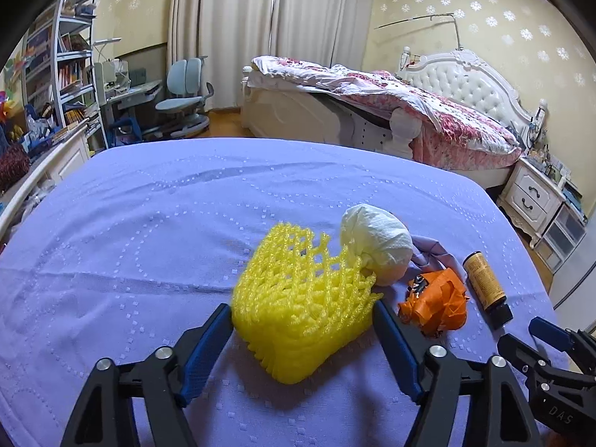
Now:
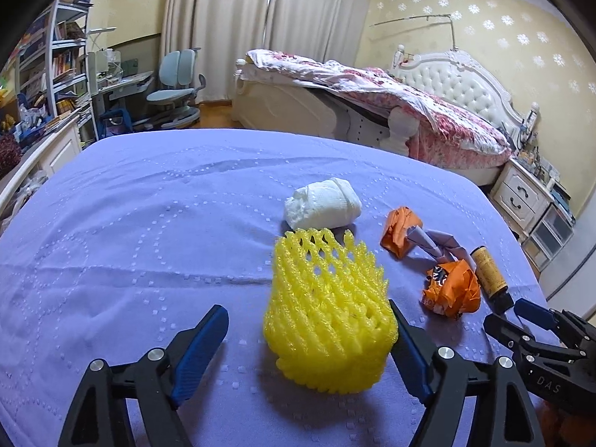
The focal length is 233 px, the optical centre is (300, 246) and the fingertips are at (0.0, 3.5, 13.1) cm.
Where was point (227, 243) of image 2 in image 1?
[199, 252]
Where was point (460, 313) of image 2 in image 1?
[439, 330]
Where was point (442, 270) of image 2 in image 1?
[423, 281]
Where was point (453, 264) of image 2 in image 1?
[437, 274]
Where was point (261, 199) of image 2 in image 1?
[239, 207]
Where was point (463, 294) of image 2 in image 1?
[442, 309]
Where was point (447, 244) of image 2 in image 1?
[433, 251]
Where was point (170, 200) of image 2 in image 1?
[153, 211]
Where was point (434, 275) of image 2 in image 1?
[414, 286]
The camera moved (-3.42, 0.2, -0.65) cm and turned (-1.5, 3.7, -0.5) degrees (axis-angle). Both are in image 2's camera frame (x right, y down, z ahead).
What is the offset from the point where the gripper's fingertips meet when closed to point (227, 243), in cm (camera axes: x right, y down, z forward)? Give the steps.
Same point in image 1: (199, 252)
Lens distortion: too large to triangulate
Depth ≈ 16.9 cm
Right of the camera ≈ -5.5 cm
Down from the camera ≈ -0.2 cm
Offset = (right, down, depth) - fingertips = (-5.5, -0.2, 16.9) - (0.0, 3.5, 13.1) = (-5.5, -3.7, 3.8) cm
Would the fingertips close on that exact spot? no
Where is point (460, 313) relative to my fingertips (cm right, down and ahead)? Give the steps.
Same point in image 1: (439, 330)
Lens distortion: too large to triangulate
Depth ≈ 12.7 cm
Right of the camera ≈ 10.9 cm
Down from the camera ≈ 4.6 cm
Offset = (right, down, depth) - fingertips = (10.9, 4.6, 12.7) - (0.0, 3.5, 13.1) = (10.9, 1.1, -0.4) cm
Would the fingertips close on that exact spot? no
